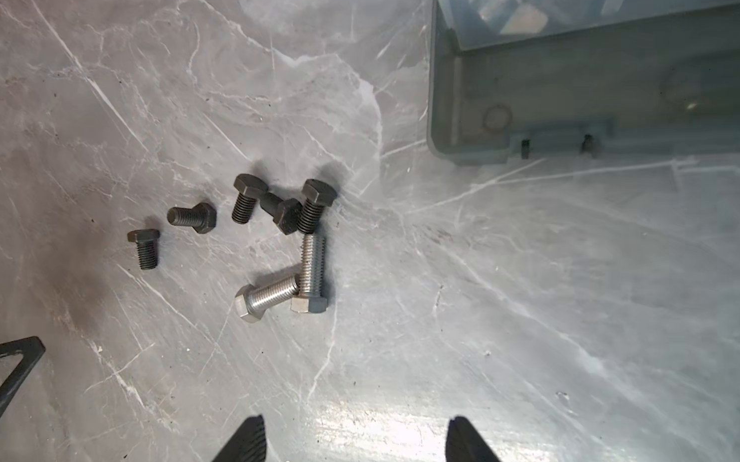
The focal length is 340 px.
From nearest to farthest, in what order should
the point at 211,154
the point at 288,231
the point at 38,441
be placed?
the point at 288,231, the point at 211,154, the point at 38,441

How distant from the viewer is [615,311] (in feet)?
0.565

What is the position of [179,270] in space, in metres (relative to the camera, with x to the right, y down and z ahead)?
(-0.173, 0.034, 0.295)

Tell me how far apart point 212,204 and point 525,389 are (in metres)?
0.260

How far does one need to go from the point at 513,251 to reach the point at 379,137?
0.347 ft

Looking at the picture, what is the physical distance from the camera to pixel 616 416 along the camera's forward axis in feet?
0.561

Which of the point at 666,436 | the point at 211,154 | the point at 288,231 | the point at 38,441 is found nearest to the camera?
the point at 666,436

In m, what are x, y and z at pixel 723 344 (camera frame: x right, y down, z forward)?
(0.159, 0.048, 0.157)

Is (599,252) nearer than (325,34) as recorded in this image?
Yes

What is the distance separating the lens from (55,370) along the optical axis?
1.228ft

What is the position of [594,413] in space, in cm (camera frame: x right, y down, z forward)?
(11.4, 8.8, 17.4)

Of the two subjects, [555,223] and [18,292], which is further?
[18,292]

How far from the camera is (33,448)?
39.3 centimetres

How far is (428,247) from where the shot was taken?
8.25 inches

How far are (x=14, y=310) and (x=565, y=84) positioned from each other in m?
0.639

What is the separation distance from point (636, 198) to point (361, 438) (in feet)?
0.680

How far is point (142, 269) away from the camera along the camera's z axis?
11.72 inches

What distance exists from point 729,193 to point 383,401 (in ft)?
0.665

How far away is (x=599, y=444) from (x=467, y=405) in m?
0.065

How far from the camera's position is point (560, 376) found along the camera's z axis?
0.592 feet

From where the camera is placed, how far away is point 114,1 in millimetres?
342

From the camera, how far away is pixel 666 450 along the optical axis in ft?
0.534
